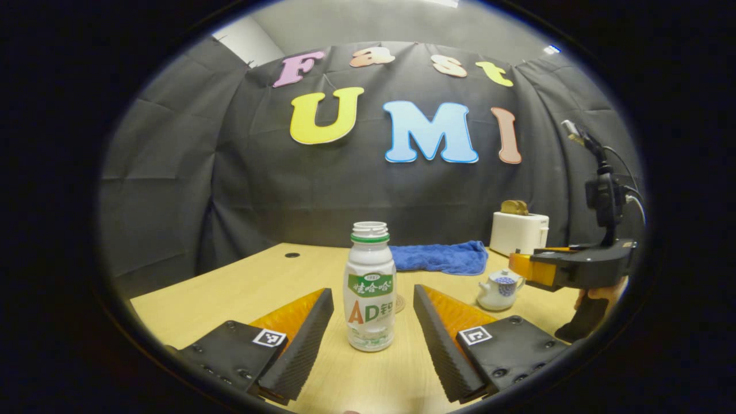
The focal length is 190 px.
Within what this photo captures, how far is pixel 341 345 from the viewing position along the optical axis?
0.626 feet

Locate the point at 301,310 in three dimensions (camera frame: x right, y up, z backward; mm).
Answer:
(-47, -81, -105)

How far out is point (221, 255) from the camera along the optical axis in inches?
26.86

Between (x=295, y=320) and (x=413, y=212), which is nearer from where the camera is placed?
(x=295, y=320)

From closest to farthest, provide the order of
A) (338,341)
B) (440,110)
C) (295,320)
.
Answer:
(295,320)
(338,341)
(440,110)

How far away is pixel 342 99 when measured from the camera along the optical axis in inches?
25.31

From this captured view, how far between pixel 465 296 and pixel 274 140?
0.883m

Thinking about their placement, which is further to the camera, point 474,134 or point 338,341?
point 474,134

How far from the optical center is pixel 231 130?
0.653 m

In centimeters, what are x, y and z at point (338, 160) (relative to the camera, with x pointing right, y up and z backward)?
(-10.8, 20.6, -65.5)

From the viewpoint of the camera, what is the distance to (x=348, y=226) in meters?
0.672

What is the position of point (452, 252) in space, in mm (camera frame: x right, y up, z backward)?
(287, -165, -554)

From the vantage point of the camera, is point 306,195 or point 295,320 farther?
point 306,195

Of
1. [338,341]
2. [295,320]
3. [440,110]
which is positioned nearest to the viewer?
[295,320]

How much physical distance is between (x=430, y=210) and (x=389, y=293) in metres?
0.541

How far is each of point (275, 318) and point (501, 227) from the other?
28.83 inches

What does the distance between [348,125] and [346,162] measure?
0.576ft

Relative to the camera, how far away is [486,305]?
231 millimetres

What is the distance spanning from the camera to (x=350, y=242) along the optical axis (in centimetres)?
68.4

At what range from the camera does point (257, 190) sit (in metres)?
0.666

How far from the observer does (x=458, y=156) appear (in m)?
0.621

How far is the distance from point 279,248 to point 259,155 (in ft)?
1.495

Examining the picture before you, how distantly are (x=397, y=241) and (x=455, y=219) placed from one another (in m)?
0.250
